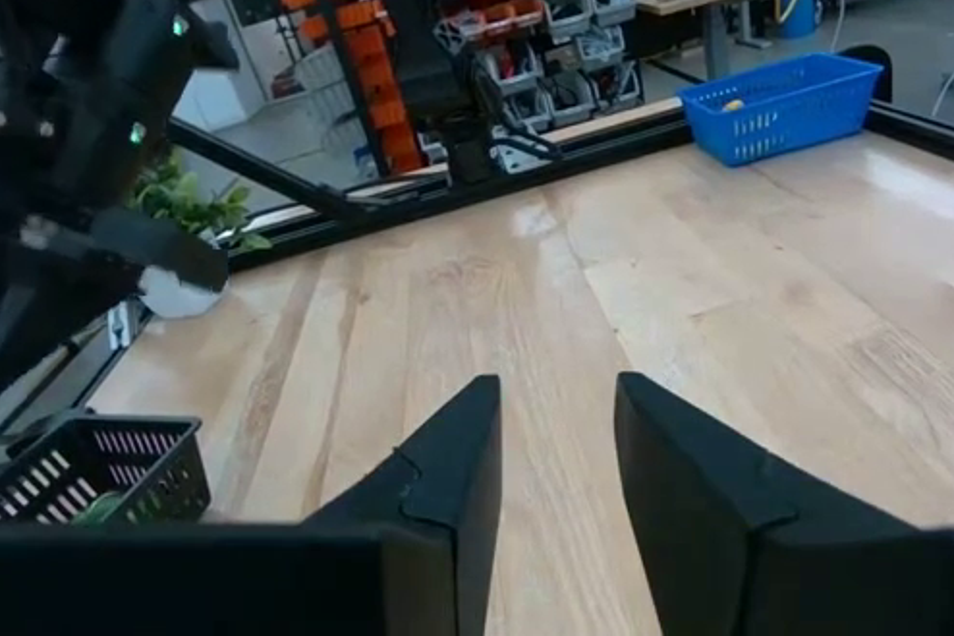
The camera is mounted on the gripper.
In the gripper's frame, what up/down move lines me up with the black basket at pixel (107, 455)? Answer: 170 mm down
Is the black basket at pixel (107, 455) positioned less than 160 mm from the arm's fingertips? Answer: no
